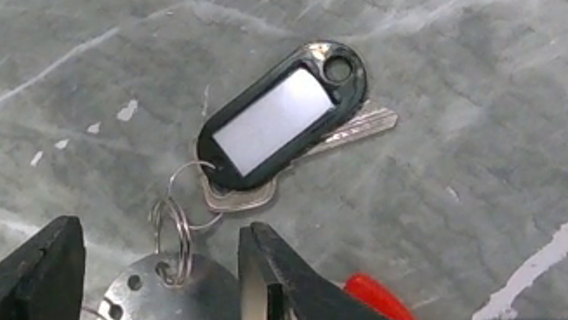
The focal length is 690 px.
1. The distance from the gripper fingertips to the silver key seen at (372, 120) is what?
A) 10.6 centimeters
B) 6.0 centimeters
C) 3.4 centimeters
B
